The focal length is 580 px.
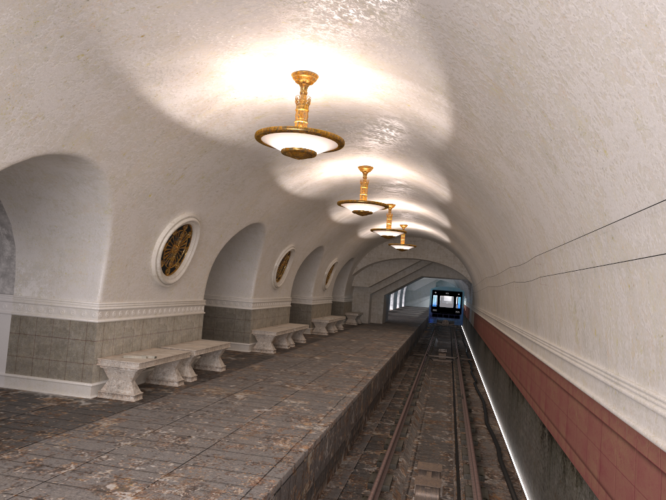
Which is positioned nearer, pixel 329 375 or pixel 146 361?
pixel 146 361

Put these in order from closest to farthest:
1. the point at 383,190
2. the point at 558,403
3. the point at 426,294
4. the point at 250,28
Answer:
the point at 250,28
the point at 558,403
the point at 383,190
the point at 426,294

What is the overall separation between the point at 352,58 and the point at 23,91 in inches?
119

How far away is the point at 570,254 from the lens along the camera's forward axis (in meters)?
4.89

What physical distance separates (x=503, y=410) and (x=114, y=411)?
318 inches

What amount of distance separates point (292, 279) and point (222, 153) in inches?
330

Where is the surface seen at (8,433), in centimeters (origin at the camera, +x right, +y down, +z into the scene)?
(-319, 180, 567)

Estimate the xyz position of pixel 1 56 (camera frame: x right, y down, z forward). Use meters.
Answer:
(-2.60, -1.51, 4.53)

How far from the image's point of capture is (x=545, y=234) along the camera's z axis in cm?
566

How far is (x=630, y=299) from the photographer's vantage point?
347 cm

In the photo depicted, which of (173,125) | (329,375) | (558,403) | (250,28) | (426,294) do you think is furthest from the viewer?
(426,294)

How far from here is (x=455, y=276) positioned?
89.2 feet

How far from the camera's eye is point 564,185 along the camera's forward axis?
4.26m

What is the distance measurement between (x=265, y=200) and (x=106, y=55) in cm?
614

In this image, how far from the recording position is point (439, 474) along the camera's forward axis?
323 inches

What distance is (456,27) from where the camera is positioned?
12.9 feet

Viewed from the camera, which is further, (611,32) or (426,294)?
(426,294)

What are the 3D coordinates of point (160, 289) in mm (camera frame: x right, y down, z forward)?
(-2707, 619, 9077)

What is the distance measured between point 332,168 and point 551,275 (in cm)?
616

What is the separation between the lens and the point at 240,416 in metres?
7.07

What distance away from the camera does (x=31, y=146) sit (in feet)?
18.0

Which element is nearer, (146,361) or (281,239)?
(146,361)

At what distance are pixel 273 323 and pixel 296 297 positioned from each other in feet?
14.1
